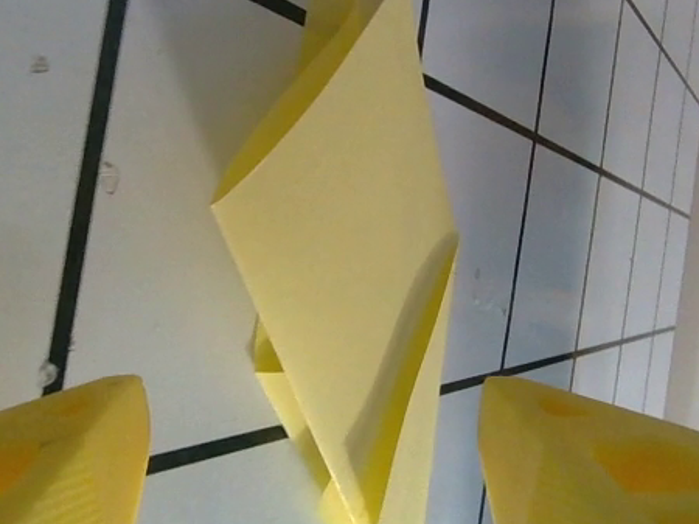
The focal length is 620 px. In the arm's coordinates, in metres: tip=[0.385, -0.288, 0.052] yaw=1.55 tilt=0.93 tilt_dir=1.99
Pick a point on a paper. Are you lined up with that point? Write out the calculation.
Paper: at (344, 272)
Going straight down, the gripper lands at: (147, 341)
Gap right in the picture ≈ 0.048 m
Gap up in the picture ≈ 0.006 m
Picture right, in the arm's axes = (cos(yaw), sin(yaw)) = (cos(1.55), sin(1.55)) = (0.021, 1.000)
Picture up, in the arm's axes = (-sin(yaw), cos(yaw)) = (-1.000, 0.021)
Move = gap right × picture right + gap up × picture up = 0.048 × (0.021, 1.000) + 0.006 × (-1.000, 0.021) = (-0.005, 0.048) m
New position = tip + move = (0.385, -0.288) + (-0.005, 0.048) = (0.380, -0.240) m
Length of the move = √((-0.005)² + 0.048²) = 0.048 m
Lined up (within 0.02 m)? 0.048 ≥ 0.02, so no
